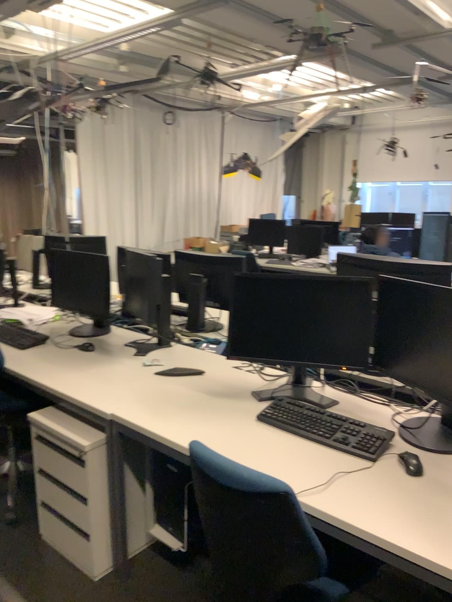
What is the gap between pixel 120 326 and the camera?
3.05 meters

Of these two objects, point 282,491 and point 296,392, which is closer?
point 282,491

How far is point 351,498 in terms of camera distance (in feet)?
4.45

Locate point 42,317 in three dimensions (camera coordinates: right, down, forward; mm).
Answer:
(-1147, 145, 3158)

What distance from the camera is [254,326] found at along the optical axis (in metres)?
2.03

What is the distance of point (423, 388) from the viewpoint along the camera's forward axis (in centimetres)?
166

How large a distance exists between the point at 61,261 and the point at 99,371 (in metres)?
1.01

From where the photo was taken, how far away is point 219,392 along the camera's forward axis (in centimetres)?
210

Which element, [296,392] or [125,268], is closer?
[296,392]

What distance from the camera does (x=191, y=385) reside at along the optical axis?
2176 millimetres

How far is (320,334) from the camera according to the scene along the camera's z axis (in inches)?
76.6

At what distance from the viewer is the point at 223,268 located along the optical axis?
279cm

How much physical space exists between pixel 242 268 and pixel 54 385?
3.16ft

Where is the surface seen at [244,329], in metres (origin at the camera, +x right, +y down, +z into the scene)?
(0.08, 0.14, 2.04)

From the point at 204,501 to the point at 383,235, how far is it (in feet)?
13.2

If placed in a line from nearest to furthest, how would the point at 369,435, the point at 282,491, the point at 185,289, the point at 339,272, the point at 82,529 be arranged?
the point at 282,491
the point at 369,435
the point at 82,529
the point at 339,272
the point at 185,289

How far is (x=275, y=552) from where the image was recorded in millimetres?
1268

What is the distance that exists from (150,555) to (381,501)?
4.23ft

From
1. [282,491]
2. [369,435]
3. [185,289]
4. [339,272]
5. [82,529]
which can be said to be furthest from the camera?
[185,289]

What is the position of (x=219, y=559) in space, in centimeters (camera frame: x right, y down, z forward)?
(-2, 73, 138)

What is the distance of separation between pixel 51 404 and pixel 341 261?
162 centimetres

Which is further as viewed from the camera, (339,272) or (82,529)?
(339,272)

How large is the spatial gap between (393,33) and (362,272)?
255cm
